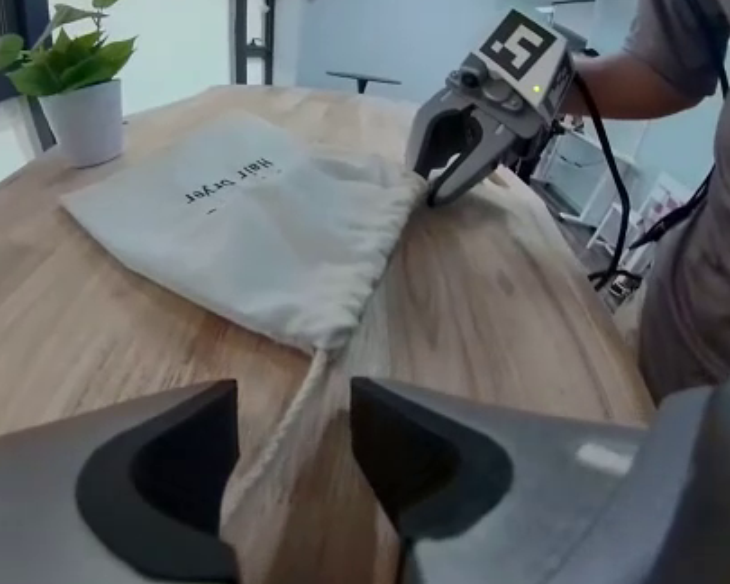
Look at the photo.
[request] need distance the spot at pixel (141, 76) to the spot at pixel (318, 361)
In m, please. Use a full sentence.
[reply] Taking depth into account, the spot at pixel (141, 76) and the spot at pixel (318, 361) are 1.293 m apart.
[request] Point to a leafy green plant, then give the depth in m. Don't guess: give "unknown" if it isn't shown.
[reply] (69, 73), 0.114 m
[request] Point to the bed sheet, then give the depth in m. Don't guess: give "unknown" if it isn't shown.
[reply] unknown
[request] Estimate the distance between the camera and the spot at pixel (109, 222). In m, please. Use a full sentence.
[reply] The z-distance from the camera to the spot at pixel (109, 222) is 0.137 m.
